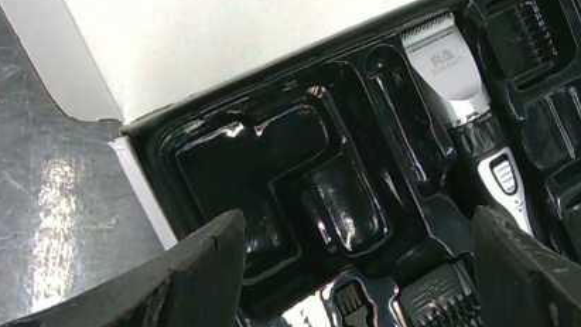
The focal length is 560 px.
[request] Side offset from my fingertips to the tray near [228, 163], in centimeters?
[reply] The left/right displacement of the tray near [228, 163] relative to the tool tip is 6.9 centimeters left.
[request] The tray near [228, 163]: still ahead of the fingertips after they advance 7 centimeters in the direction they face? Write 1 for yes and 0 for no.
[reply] 1
